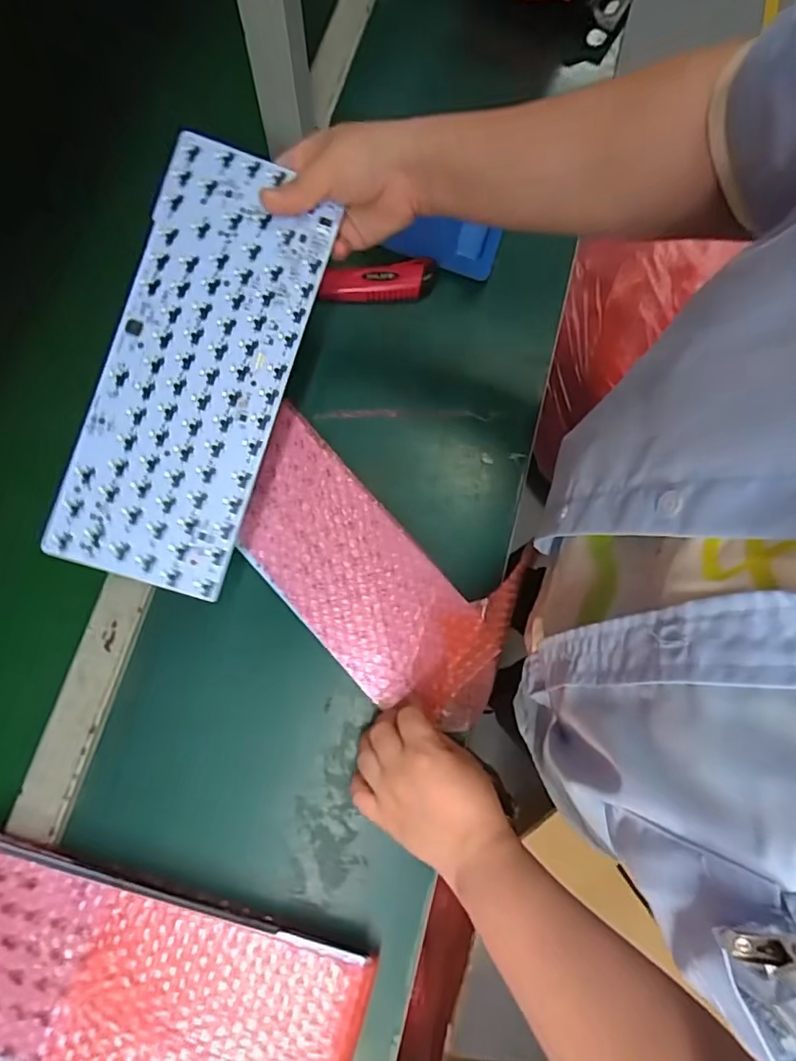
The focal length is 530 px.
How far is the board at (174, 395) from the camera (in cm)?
37.2
